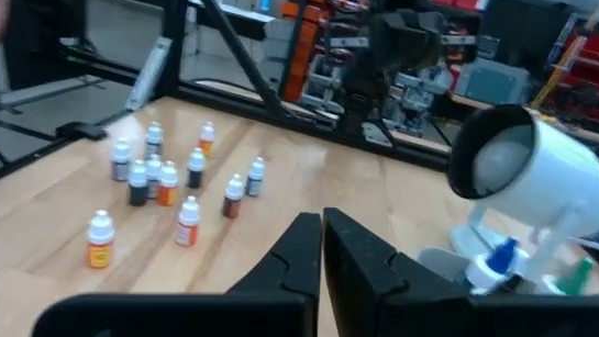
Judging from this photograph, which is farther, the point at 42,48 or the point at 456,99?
the point at 456,99

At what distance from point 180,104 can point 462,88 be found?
193.4 cm

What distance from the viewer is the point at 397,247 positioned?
42.2cm

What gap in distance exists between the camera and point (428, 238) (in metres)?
0.46

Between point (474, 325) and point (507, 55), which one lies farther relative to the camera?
point (507, 55)

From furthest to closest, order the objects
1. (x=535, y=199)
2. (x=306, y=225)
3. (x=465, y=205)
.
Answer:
1. (x=465, y=205)
2. (x=535, y=199)
3. (x=306, y=225)

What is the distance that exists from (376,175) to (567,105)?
292.9 cm

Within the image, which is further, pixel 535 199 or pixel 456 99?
pixel 456 99

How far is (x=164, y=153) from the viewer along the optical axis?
48.1cm

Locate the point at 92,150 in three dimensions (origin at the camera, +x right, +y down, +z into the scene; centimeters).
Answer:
(-26.2, -2.2, 43.8)

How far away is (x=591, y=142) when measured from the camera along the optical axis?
2173 millimetres

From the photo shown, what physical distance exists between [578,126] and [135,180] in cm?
266.4

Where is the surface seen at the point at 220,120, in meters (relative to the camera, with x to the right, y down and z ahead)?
(-0.145, -0.088, 0.641)

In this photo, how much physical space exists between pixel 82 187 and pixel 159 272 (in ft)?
0.49

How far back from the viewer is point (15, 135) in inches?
79.03

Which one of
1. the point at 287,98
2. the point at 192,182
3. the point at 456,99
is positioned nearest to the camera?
the point at 192,182

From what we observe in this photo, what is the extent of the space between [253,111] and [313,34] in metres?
1.86

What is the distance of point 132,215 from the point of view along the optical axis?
13.77 inches

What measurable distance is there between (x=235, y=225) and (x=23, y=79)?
2.92m

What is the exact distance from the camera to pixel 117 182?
0.39m

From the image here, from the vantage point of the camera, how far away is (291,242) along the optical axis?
81 mm

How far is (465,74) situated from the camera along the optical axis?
6.931 ft

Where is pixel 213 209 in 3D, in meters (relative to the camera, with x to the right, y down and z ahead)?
(-0.096, 0.045, 0.397)
